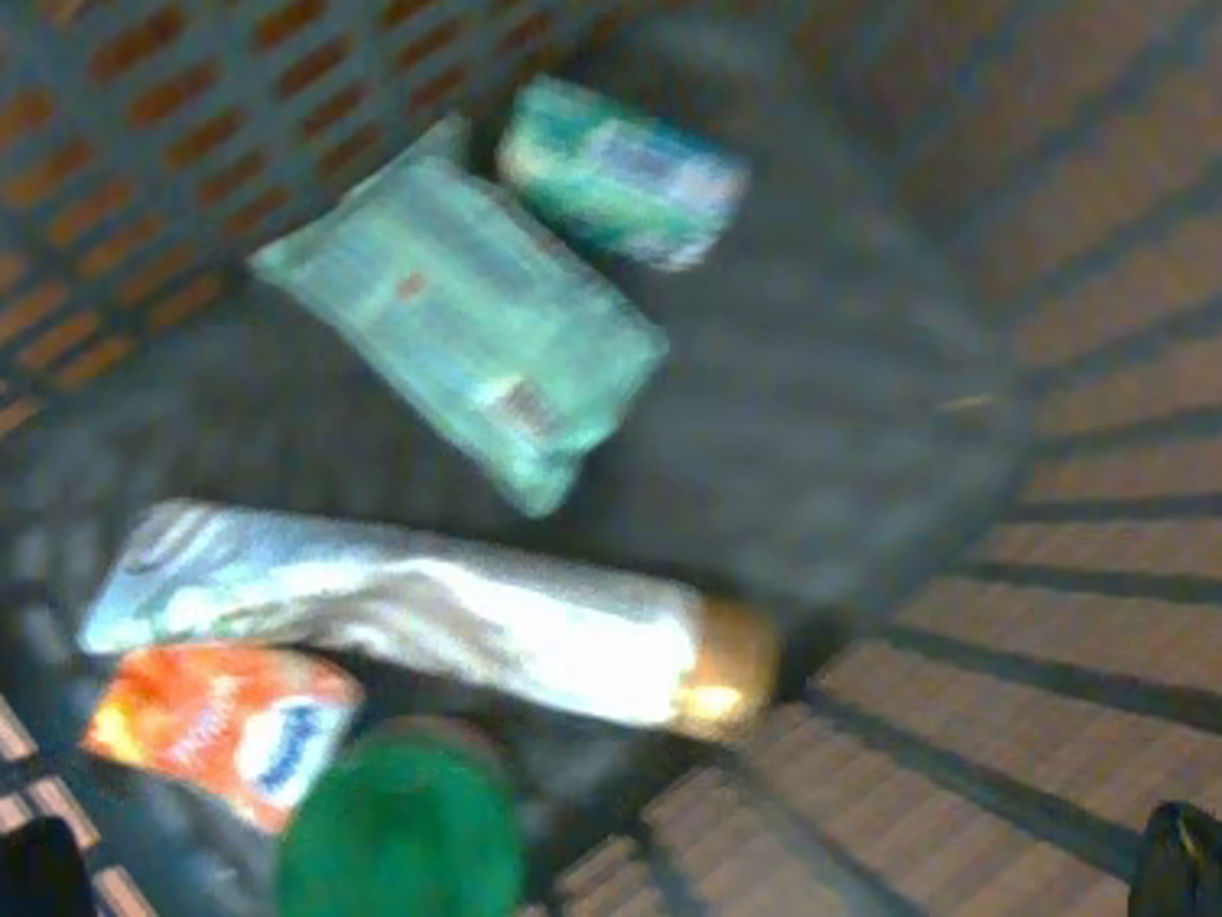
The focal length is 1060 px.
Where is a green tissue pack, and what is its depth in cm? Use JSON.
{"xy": [498, 333], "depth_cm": 34.9}
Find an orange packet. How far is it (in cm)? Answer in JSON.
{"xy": [222, 717], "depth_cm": 33.9}
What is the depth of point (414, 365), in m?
0.35
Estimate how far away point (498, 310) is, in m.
0.35
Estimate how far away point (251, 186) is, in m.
0.32
